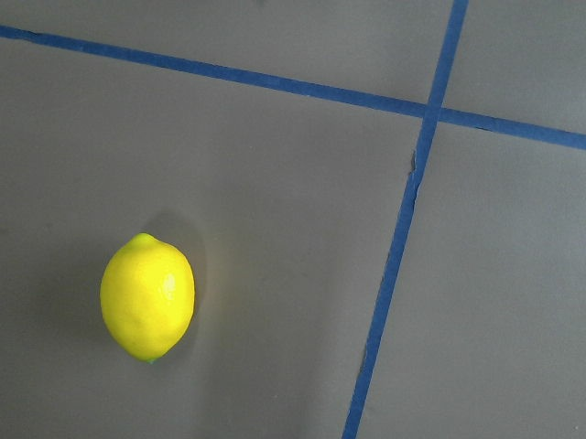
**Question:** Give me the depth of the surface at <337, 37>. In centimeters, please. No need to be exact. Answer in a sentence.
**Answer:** The camera sees the surface at <337, 37> at a depth of 31 cm.

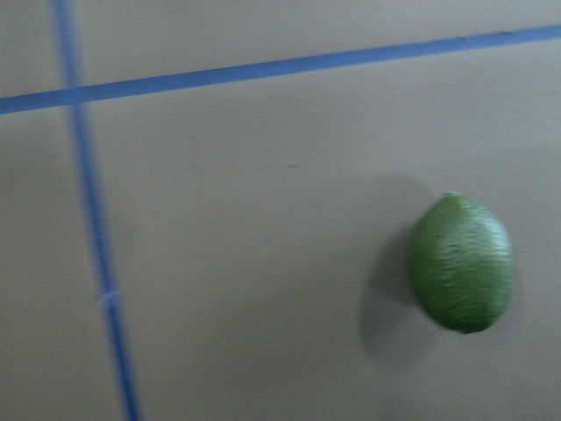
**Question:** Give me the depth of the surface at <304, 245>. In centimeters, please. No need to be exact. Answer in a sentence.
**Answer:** The camera sees the surface at <304, 245> at a depth of 29 cm.

